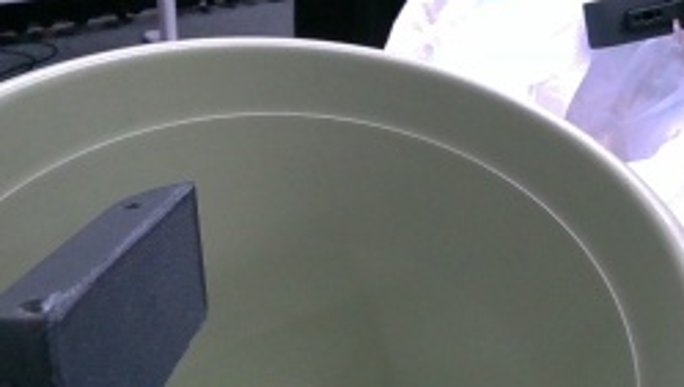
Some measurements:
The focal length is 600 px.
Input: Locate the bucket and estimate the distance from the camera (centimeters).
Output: <374, 201>, 25.1 cm
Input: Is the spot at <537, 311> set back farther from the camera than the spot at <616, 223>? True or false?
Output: true
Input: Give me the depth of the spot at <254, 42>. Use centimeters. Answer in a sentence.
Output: The camera is separated from the spot at <254, 42> by 23.9 cm.
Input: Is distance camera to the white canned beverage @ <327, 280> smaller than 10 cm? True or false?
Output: I can't tell, because I don't see any white canned beverage.
